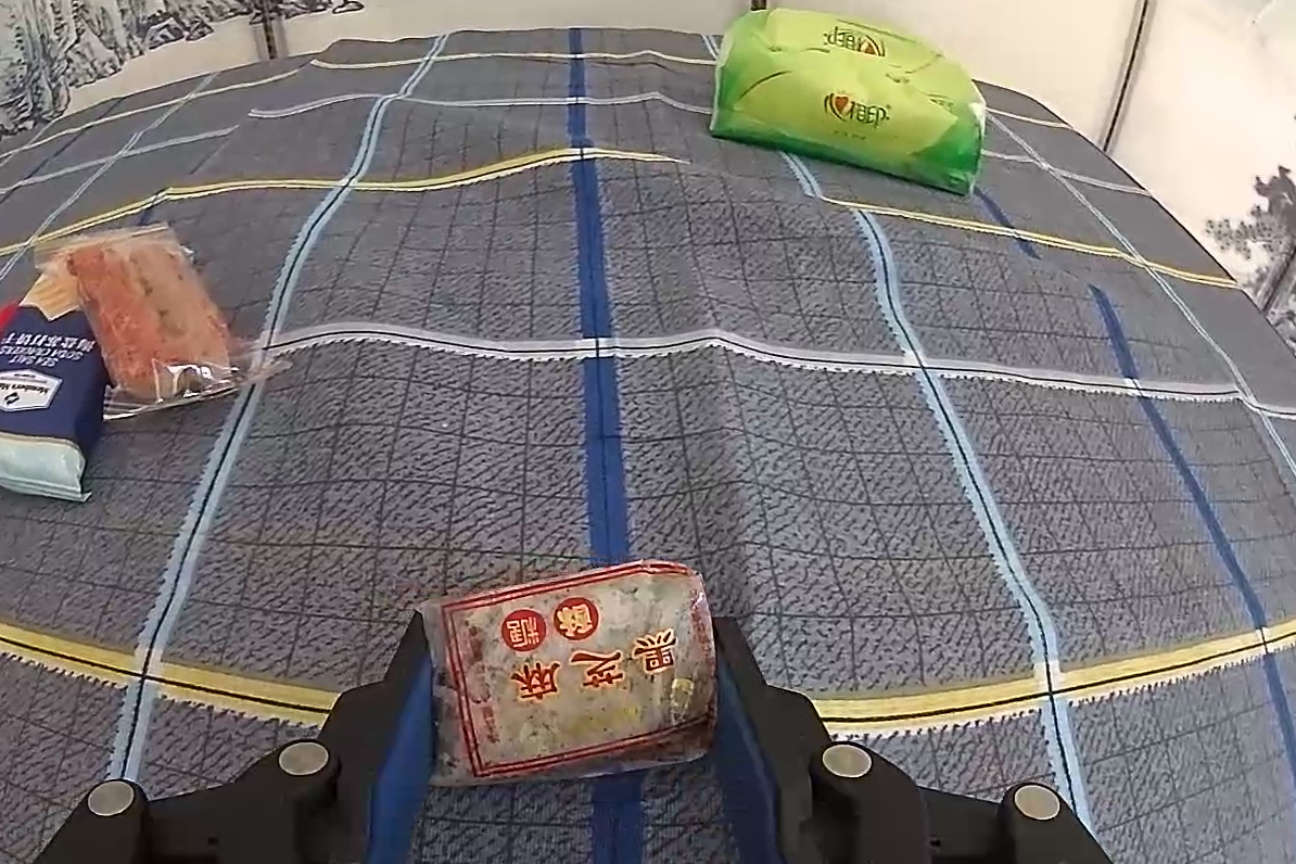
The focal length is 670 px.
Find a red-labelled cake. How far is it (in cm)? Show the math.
Pixel: (575, 680)
Edges: (439, 684), (718, 656)
Apparent size = sqrt((718 - 439)^2 + (684 - 656)^2) = 280 px
Real size ≈ 4.7 cm
Depth = focal length * real size / apparent size = 670 * 4.7 / 280 = 11.2 cm
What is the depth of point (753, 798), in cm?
7.8
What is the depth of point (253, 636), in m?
0.13
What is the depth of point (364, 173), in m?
0.27
